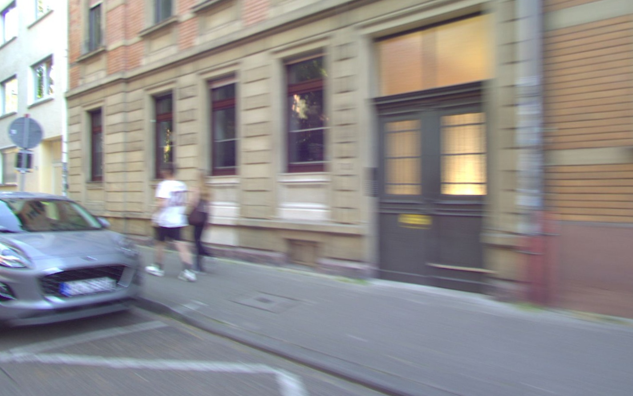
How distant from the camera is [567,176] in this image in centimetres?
508

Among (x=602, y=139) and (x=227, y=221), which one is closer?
(x=602, y=139)

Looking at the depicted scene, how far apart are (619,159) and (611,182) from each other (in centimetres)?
25

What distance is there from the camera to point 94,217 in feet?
19.7

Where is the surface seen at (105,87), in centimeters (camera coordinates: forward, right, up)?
(1158, -566, 287)

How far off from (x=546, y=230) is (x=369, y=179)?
8.08 feet

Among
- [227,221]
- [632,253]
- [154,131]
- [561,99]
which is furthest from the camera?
[154,131]

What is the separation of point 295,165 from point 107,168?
6.34 m

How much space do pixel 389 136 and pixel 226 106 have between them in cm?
388

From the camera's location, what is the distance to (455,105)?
603 cm

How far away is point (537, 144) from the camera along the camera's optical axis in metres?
5.08

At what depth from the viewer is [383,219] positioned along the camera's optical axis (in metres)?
6.73

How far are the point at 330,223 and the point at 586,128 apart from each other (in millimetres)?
3606

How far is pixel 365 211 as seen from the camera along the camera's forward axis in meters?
6.65

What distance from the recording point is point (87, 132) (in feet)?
41.3

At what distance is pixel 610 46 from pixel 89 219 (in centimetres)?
654

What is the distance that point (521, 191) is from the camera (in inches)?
208

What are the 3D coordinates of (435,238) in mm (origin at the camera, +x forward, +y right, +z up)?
(6194, 1628, -541)

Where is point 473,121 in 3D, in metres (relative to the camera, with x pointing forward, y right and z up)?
(5.93, 2.07, 0.99)

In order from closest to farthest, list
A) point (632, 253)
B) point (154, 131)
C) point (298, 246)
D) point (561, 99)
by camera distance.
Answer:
point (632, 253) < point (561, 99) < point (298, 246) < point (154, 131)

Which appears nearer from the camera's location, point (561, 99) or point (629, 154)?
point (629, 154)

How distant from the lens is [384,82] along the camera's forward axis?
23.8ft

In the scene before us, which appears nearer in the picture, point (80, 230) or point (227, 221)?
point (80, 230)
